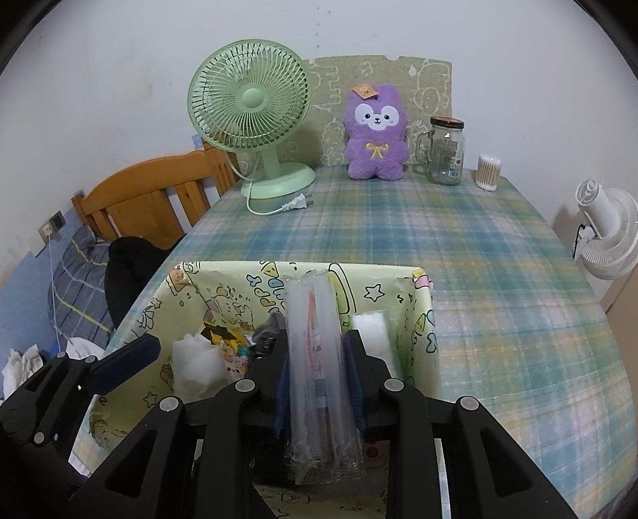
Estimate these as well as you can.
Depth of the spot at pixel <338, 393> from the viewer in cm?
9.1
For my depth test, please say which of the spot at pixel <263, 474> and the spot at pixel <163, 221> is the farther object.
spot at pixel <163, 221>
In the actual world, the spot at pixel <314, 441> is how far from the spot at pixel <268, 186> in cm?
49.1
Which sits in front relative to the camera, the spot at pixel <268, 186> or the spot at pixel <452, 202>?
spot at pixel <452, 202>
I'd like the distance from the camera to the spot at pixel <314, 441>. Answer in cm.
8.0
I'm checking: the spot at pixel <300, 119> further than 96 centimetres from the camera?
No.
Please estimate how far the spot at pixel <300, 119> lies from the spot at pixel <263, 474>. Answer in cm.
49.1
